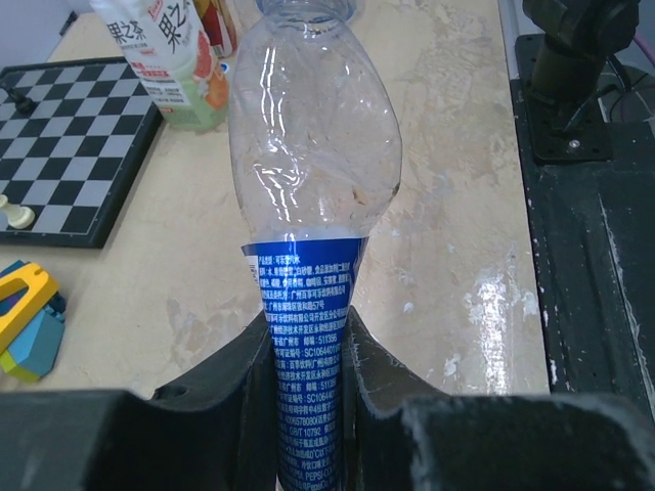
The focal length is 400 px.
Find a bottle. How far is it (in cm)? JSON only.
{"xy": [160, 35], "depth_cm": 39.0}
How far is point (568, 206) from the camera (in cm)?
36.6
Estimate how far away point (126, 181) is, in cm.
45.7
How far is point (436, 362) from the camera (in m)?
0.319
